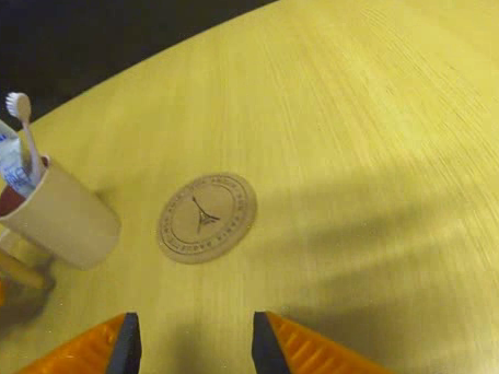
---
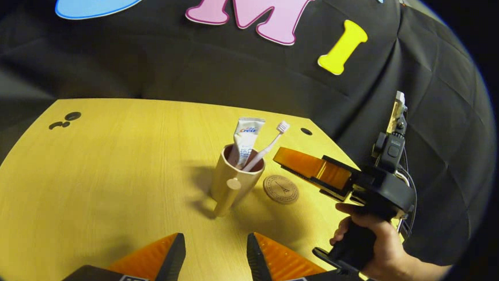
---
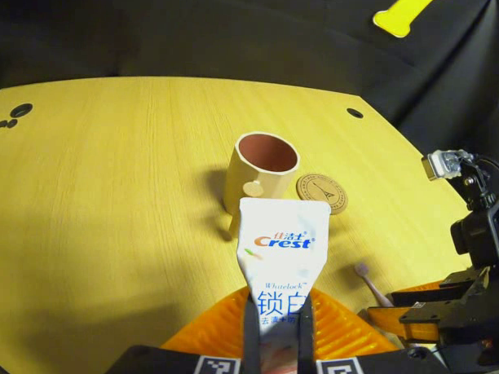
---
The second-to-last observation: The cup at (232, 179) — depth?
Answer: about 25.1 cm
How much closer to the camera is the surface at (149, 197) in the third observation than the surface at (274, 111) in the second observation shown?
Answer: 42.9 cm
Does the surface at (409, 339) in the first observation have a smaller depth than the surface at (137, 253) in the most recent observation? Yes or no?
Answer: yes
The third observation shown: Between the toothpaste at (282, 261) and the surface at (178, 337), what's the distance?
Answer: about 6.2 cm
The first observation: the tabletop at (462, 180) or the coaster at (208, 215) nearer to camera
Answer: the tabletop
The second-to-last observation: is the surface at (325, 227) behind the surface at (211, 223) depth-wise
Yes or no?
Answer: yes
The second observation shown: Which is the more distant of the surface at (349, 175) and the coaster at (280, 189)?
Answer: the coaster at (280, 189)
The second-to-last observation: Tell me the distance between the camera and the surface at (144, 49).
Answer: about 39.4 cm
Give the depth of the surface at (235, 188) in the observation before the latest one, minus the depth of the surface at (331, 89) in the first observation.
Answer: -8.9 cm
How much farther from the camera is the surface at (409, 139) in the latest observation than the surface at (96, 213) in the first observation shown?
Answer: 58.2 cm
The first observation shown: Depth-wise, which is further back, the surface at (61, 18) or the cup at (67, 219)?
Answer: the surface at (61, 18)
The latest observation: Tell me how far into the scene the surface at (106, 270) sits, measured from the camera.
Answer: about 24.4 cm
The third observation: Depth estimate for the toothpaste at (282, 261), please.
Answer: about 11.7 cm
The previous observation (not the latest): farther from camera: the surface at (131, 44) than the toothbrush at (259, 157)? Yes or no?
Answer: yes
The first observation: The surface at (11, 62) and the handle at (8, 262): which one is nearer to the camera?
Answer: the handle at (8, 262)
